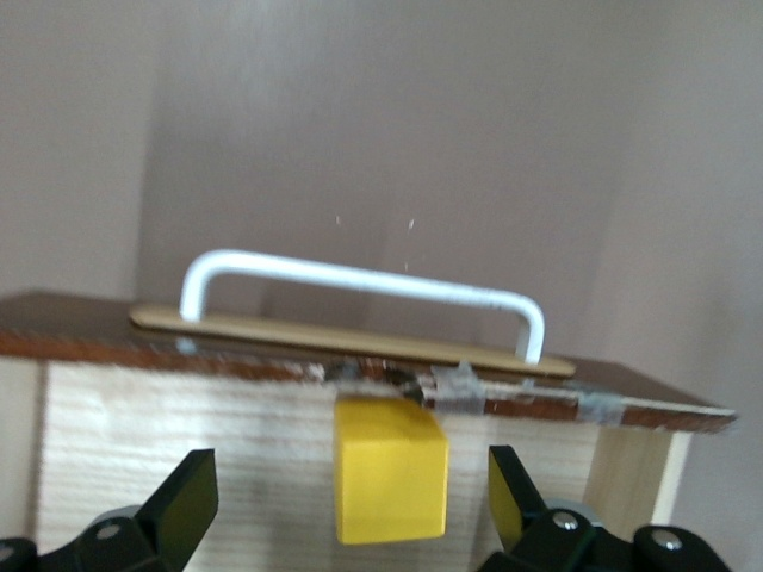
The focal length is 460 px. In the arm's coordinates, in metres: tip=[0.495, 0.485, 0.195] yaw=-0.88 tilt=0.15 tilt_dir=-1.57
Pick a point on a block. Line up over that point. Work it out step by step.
Block: pixel (391, 470)
Where the gripper would land: (338, 313)
Error right in the picture ≈ 0.016 m
Error up in the picture ≈ -0.023 m
Picture right, in the arm's axes = (cos(yaw), sin(yaw)) = (cos(-0.88), sin(-0.88)) = (0.637, -0.771)
Picture up, in the arm's axes = (-sin(yaw), cos(yaw)) = (0.771, 0.637)
Move = error right * picture right + error up * picture up = 0.016 * (0.637, -0.771) + (-0.023) * (0.771, 0.637) = (-0.008, -0.027) m
New position = tip + move = (0.495, 0.485) + (-0.008, -0.027) = (0.487, 0.458) m
Length of the move = sqrt((-0.008)^2 + (-0.027)^2) = 0.028 m
Already lined up (within 0.02 m)? 0.028 >= 0.02, so no
